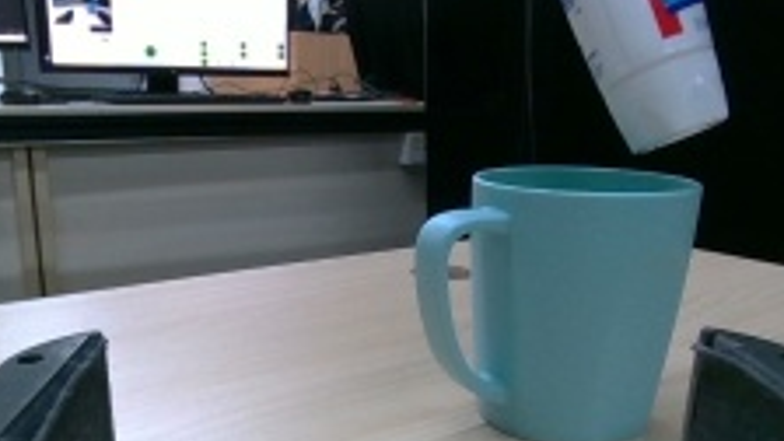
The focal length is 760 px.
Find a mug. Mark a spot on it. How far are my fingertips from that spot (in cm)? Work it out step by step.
Where the fingertips would meet: at (390, 376), depth ≈ 11.4 cm
Mug: at (575, 302), depth ≈ 27.4 cm
Forward = object depth - fingertip depth = 27.4 - 11.4 = 16.0 cm
Right of the fingertips ≈ 8.0 cm
Down from the fingertips ≈ -1.6 cm
Straight-line distance = √(forward² + right² + down²) = √(16.0² + 8.0² + (-1.6)²) = 18.0 cm
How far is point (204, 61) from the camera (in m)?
1.789
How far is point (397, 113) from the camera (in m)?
1.550
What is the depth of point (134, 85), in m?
1.793
